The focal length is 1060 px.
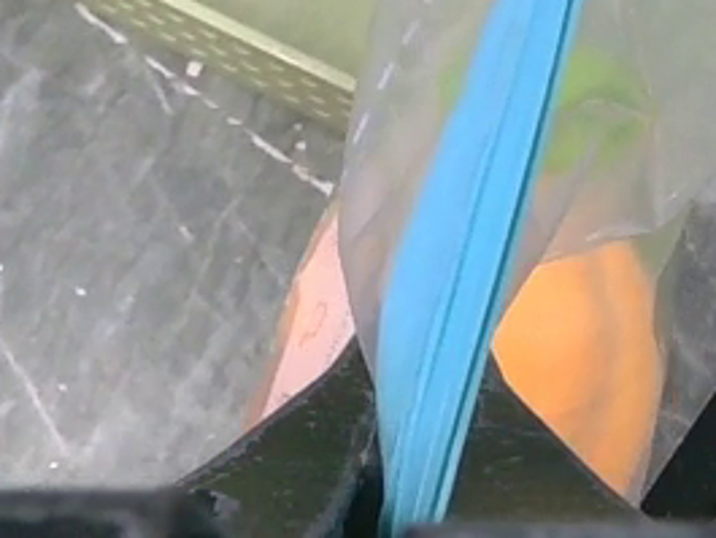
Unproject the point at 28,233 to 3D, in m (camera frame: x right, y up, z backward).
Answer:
(-0.133, 0.015, -0.448)

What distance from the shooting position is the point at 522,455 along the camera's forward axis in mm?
90

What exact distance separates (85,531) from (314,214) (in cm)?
40.1

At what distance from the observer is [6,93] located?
466mm

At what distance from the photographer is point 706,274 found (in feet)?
1.352

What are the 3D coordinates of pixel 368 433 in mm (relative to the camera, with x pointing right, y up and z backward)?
(1, -14, -90)

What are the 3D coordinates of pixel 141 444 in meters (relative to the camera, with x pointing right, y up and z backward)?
(-0.081, -0.066, -0.420)

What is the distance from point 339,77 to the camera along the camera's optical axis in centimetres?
36.1

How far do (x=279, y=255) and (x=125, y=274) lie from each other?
0.062m

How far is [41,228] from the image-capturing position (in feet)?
1.470

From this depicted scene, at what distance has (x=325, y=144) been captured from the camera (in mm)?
444

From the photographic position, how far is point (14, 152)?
18.04 inches

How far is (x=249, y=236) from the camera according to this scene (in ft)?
1.435

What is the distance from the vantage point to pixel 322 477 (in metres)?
0.081
